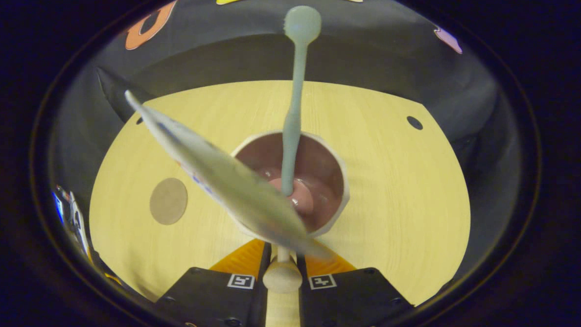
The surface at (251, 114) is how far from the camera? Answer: Roughly 29.5 cm.
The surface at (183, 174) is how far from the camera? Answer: Roughly 22.4 cm.
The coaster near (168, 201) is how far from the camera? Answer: Roughly 19.6 cm.
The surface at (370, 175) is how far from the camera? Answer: Roughly 22.8 cm.
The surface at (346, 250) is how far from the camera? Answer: Roughly 16.9 cm.
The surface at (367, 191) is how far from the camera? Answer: Roughly 21.5 cm.
